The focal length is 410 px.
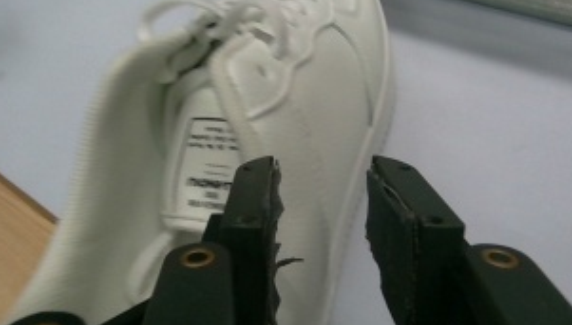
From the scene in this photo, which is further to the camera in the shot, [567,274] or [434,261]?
[567,274]

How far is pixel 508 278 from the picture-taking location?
0.212ft

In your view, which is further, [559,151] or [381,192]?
[559,151]

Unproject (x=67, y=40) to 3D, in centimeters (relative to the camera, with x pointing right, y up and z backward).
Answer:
(-17.3, 9.6, -32.7)

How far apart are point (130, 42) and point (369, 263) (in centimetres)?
23.9

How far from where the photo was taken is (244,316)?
76 millimetres

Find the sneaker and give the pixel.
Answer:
(286,82)

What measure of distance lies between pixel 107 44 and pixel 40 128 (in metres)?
0.080

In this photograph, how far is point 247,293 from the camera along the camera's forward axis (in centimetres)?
7.5

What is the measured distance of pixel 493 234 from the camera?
0.605 feet

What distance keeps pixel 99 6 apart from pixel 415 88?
0.875 feet

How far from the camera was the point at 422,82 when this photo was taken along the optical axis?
9.30 inches

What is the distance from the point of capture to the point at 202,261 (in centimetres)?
7.1

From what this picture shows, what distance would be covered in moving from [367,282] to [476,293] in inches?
4.94

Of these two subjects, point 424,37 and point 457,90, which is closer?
point 457,90

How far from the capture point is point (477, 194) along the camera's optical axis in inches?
7.70

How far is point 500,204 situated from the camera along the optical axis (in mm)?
191

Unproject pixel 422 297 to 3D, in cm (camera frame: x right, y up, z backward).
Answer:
(2.5, -2.4, -7.4)
